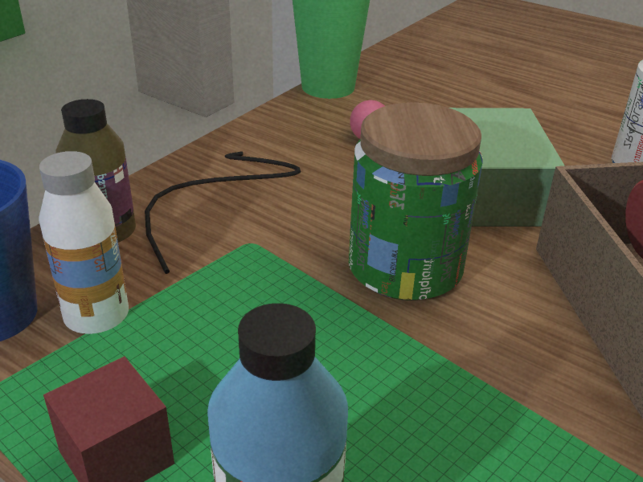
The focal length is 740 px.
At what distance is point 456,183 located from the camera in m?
0.472

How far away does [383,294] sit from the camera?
20.69 inches

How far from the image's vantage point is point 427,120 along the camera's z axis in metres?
0.499

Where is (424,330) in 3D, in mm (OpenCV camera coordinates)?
(71, 61, 506)

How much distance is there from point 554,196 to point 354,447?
0.246 meters

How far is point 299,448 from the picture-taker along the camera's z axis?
0.948 ft

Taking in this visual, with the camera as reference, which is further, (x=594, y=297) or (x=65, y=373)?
(x=594, y=297)

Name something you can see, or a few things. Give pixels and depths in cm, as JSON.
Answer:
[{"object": "block", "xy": [111, 426], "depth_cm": 37.2}, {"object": "jar", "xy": [413, 199], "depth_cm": 47.4}, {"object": "bottle", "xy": [278, 405], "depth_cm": 28.5}]

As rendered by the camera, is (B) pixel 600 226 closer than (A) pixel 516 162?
Yes

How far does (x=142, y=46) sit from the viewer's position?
281.2 cm

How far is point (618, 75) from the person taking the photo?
0.871 meters

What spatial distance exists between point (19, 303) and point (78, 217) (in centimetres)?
8.4

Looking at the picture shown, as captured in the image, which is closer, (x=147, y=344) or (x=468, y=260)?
(x=147, y=344)

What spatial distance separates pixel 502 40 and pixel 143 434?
74.9 cm

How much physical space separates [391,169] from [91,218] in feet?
0.618

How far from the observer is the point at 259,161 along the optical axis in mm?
683

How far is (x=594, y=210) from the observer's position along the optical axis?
491 millimetres

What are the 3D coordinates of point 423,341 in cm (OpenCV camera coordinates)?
(6.8, 6.7, 49.7)
